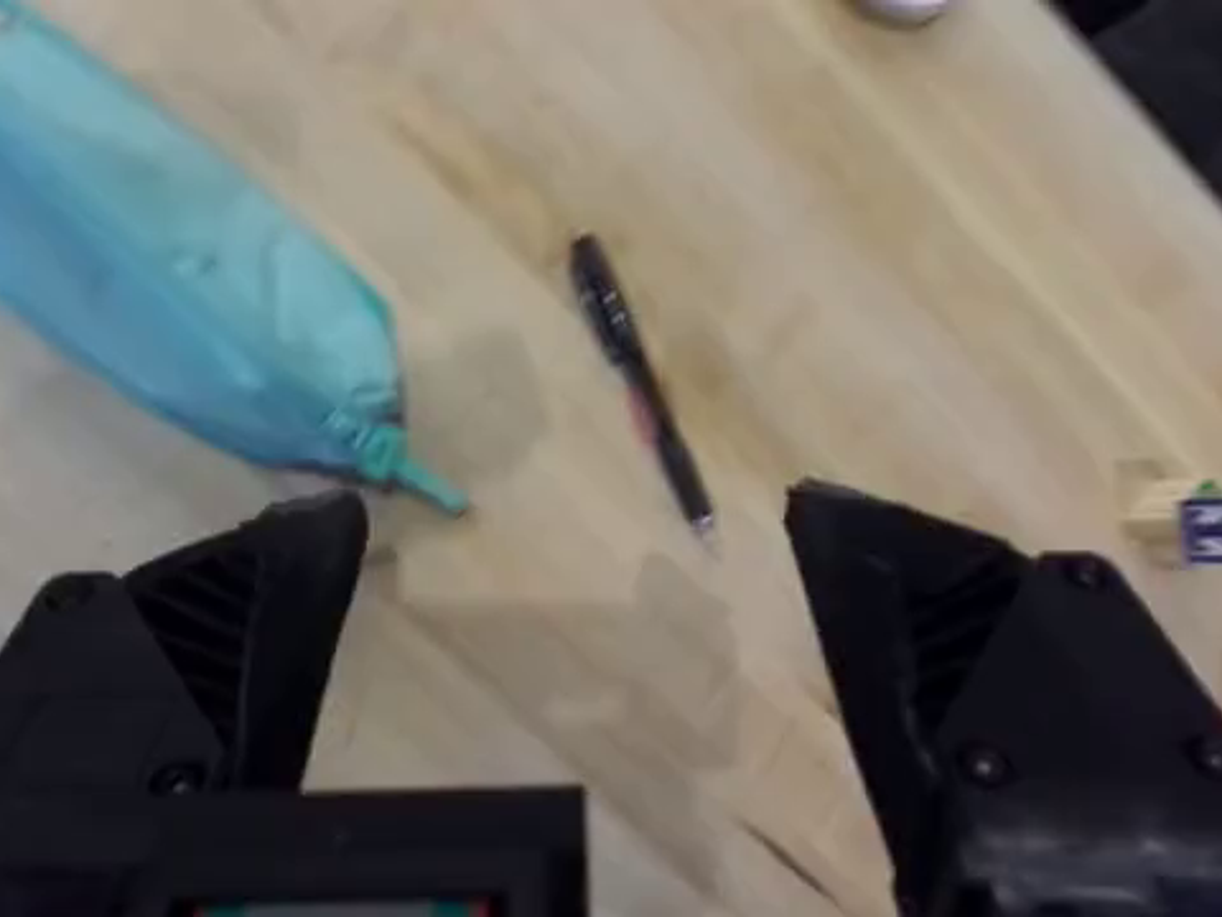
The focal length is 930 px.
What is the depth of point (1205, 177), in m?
1.686
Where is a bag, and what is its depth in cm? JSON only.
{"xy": [80, 217], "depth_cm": 25.6}
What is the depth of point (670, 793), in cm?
37.6
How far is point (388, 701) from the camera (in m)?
0.350
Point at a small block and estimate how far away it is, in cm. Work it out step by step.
Position in the image: (1197, 518)
Edges: (1213, 485), (1213, 564)
Apparent span = 564 - 485 = 79 px
Actual span ~ 3.5 cm
Depth = focal length * actual span / apparent span = 930 * 3.5 / 79 = 41.2 cm
